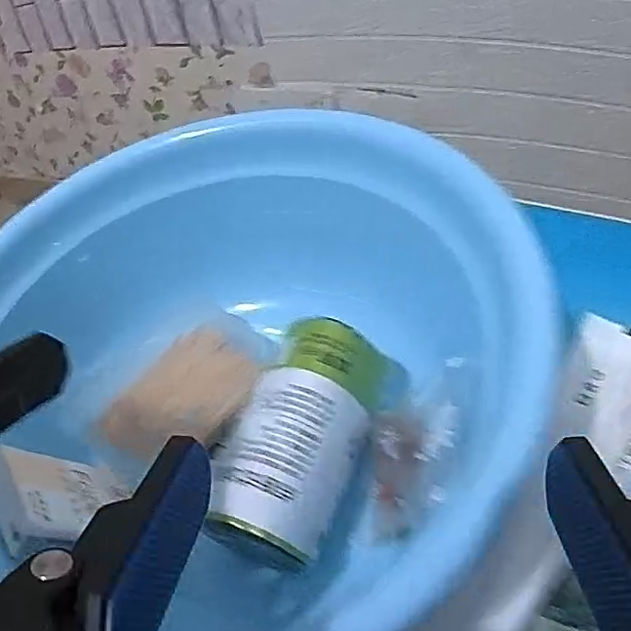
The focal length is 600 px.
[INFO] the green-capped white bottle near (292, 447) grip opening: 50 mm
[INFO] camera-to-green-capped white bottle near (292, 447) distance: 204 mm
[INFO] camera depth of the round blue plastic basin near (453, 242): 226 mm
